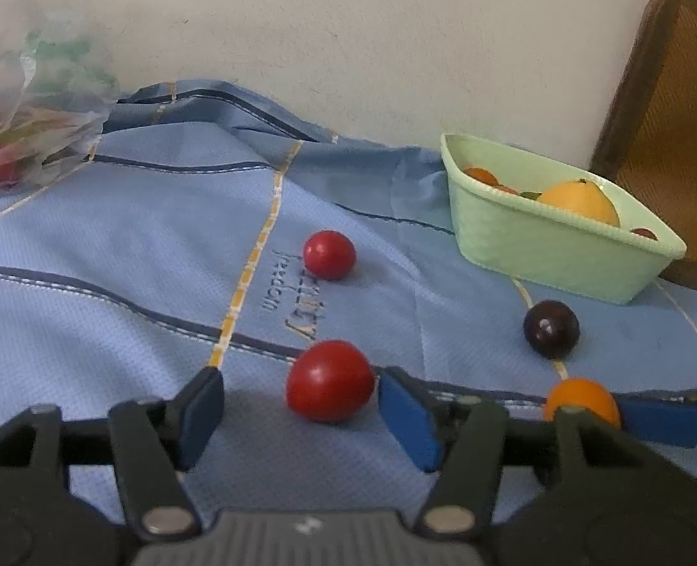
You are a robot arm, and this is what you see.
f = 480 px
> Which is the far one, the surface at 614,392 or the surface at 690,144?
The surface at 690,144
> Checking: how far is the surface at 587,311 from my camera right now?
About 0.269 m
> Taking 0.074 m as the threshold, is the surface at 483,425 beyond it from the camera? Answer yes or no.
Yes
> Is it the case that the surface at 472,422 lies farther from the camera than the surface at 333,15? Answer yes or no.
No
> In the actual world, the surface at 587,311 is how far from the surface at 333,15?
About 0.299 m
